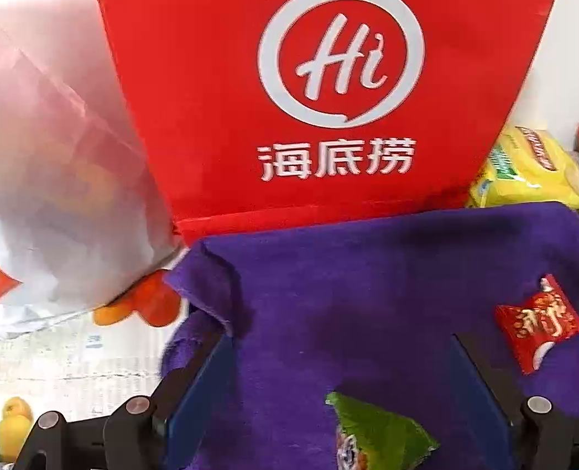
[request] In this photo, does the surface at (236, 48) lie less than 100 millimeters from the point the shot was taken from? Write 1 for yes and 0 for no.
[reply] 0
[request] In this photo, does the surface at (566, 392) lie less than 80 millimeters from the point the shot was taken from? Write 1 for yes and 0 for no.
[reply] 0
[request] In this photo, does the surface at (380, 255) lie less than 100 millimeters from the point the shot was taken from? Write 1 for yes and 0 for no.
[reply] 0
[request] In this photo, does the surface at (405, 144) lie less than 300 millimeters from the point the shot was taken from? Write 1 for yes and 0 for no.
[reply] 1
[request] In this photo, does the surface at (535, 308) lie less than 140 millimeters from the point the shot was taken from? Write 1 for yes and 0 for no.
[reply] 0
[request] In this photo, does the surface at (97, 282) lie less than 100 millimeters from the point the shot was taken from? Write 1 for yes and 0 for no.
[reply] 0
